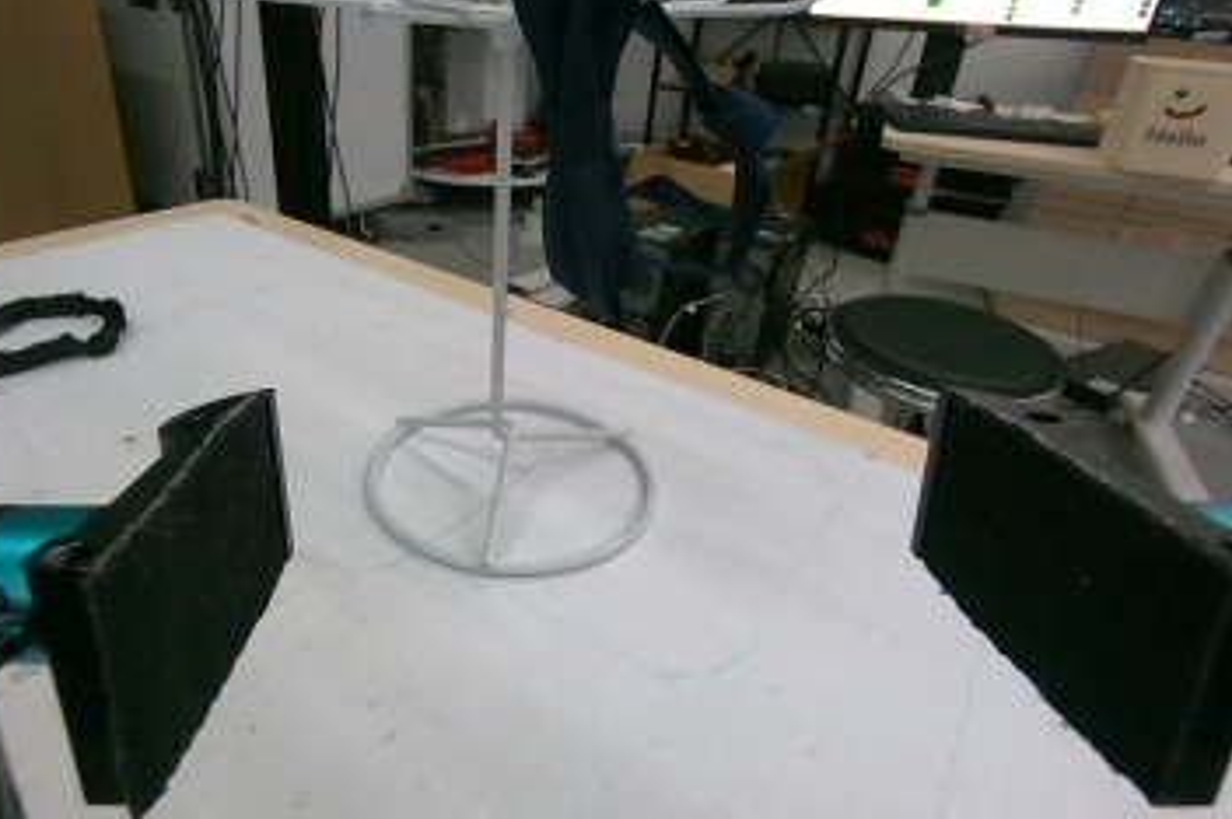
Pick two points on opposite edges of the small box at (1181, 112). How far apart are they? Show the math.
Physical size ~ 15.2 cm
Edges: (1174, 177), (1188, 62)
Size in pixels = sqrt((1188 - 1174)**2 + (177 - 62)**2) = 116 px
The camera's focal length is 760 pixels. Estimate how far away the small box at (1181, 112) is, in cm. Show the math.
Depth = focal length * physical size / size in pixels = 760 * 15.2 / 116 = 99.6 cm
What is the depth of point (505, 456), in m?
0.34
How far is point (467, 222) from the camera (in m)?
2.88
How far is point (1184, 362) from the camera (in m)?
1.50
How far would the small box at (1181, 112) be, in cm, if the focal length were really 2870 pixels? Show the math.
Depth = focal length * physical size / size in pixels = 2870 * 15.2 / 116 = 376.1 cm
